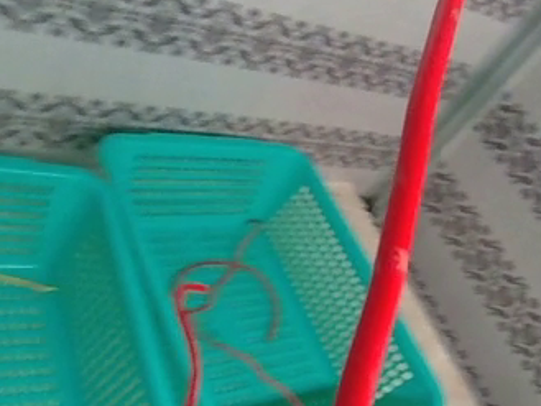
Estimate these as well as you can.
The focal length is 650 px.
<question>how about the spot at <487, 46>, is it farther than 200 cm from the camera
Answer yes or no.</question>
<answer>no</answer>
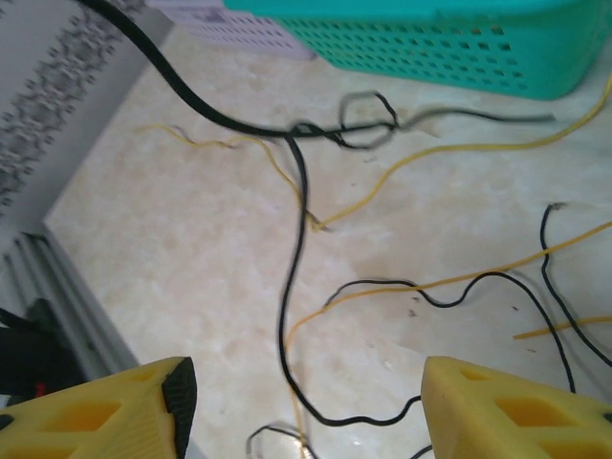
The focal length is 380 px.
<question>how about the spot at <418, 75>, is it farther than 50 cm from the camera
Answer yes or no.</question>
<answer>no</answer>
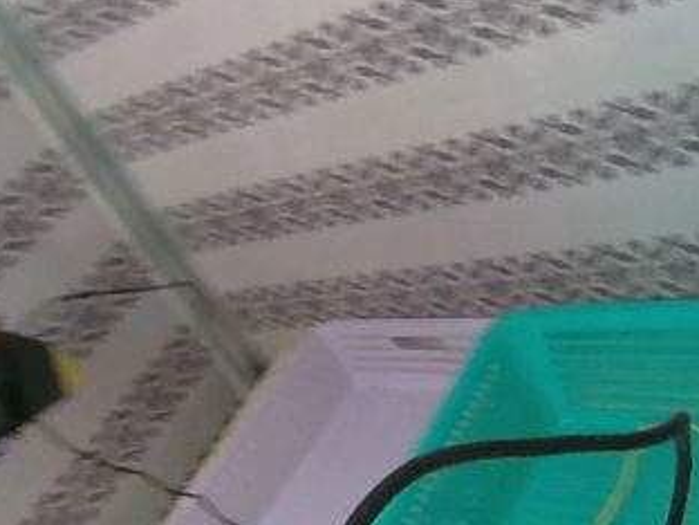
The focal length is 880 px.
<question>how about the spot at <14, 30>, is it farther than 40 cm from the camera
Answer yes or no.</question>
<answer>yes</answer>
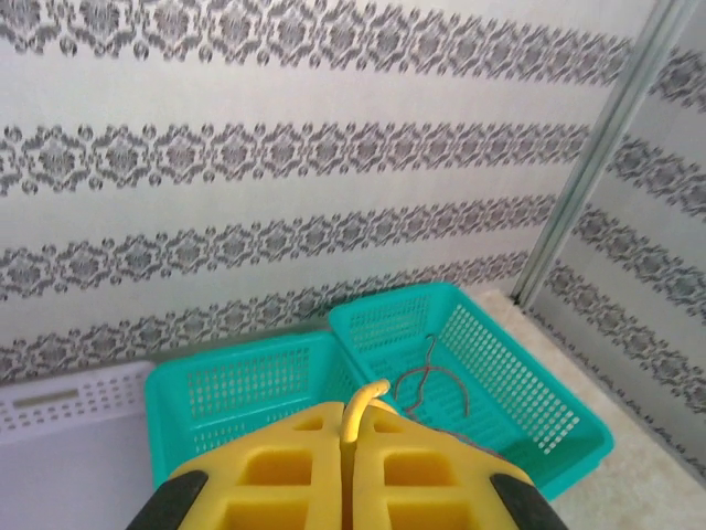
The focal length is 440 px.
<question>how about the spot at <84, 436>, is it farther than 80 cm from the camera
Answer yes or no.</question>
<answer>no</answer>
